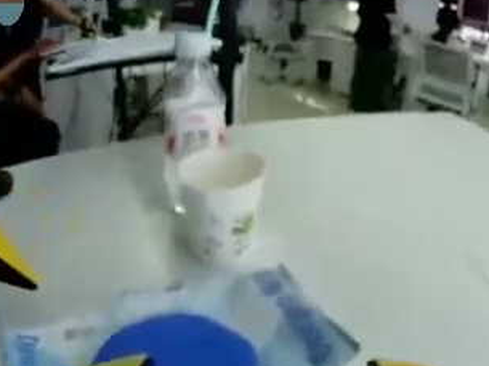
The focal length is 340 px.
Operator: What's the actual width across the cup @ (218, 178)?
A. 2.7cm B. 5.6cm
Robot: B
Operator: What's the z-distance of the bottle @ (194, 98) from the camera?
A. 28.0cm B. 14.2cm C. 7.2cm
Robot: A
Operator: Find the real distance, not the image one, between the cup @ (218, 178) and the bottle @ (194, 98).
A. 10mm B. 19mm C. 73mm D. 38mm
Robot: C
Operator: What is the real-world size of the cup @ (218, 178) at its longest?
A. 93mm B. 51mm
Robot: A
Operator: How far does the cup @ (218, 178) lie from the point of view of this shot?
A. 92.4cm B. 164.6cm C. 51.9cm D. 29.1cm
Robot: D
